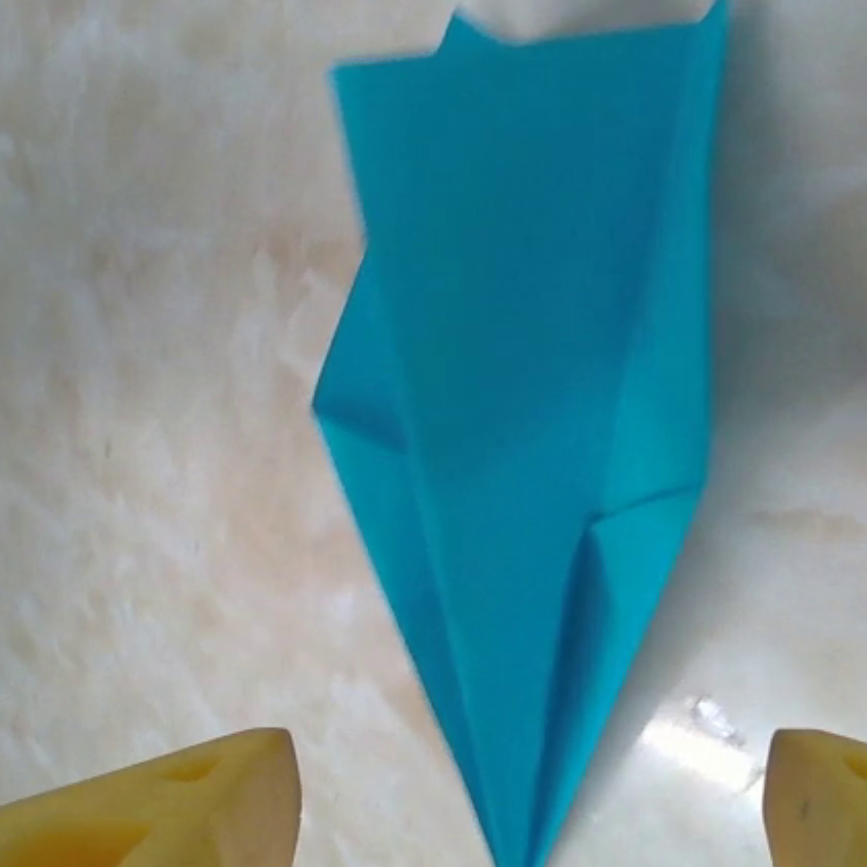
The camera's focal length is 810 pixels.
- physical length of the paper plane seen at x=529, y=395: 17.0 centimeters
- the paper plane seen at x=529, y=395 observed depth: 15.3 centimeters
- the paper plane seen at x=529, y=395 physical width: 7.5 centimeters
